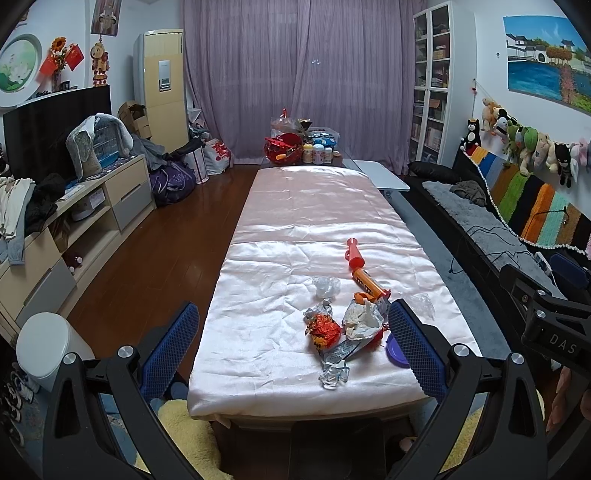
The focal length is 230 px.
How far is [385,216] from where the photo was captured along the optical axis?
2.448 ft

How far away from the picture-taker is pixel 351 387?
0.990 ft

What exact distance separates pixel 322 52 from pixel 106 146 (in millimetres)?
2141

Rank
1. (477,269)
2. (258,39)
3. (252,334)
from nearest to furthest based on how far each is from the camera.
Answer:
1. (252,334)
2. (477,269)
3. (258,39)

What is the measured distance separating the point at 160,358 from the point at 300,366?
31.9cm

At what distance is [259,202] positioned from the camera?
82.1 cm

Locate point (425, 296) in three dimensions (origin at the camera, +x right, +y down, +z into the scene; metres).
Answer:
(0.290, 0.127, 0.452)

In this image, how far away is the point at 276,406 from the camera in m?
0.284

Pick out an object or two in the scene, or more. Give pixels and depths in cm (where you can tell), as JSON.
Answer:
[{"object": "white bin", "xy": [49, 345]}, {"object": "crumpled red-orange wrapper", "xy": [324, 330], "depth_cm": 34.5}, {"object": "long table", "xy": [295, 205], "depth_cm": 79.4}, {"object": "TV cabinet", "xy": [106, 205], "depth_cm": 112.1}, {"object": "foil scrap", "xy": [334, 375], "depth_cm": 32.2}]

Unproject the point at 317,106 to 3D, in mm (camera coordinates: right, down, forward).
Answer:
(231, -1389, 2140)

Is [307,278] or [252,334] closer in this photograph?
[252,334]

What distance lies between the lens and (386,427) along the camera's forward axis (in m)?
0.492

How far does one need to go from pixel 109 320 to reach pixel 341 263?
1.079 m

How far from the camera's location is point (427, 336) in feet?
0.249

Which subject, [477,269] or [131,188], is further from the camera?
[131,188]

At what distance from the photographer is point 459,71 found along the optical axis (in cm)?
122.3

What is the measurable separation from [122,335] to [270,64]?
2556 millimetres

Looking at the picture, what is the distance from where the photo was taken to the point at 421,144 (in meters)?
2.035
